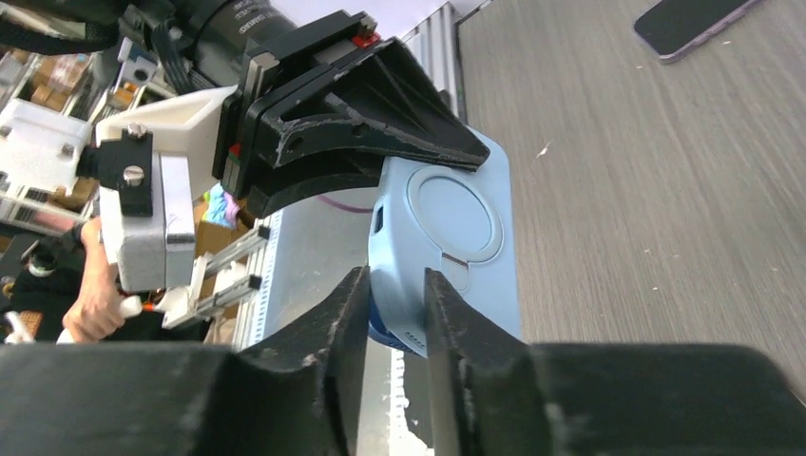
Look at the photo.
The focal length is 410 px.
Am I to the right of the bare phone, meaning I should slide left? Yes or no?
no
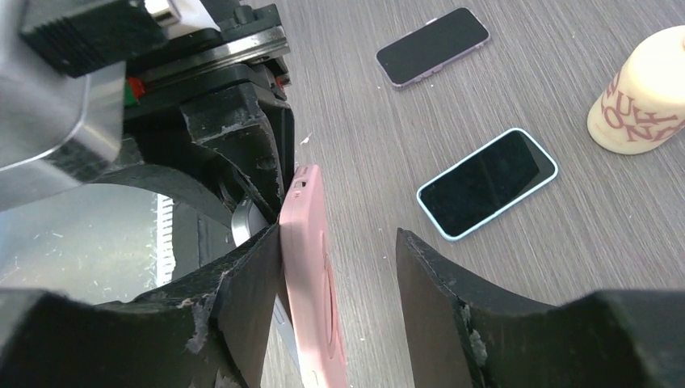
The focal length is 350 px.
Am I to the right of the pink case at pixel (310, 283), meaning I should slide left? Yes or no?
yes
